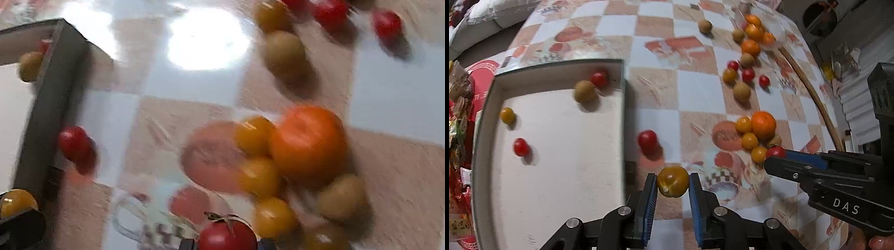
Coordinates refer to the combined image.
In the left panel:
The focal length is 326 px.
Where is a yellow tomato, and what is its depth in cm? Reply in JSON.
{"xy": [18, 201], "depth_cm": 14.4}
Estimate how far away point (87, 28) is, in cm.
24.1
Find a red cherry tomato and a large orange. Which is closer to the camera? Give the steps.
Red cherry tomato: pixel (227, 248), depth ≈ 11.3 cm
Large orange: pixel (307, 146), depth ≈ 14.3 cm
Depths: 11.3 < 14.3
Closer to the camera: red cherry tomato
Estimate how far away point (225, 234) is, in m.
0.115
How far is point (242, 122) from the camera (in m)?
0.170
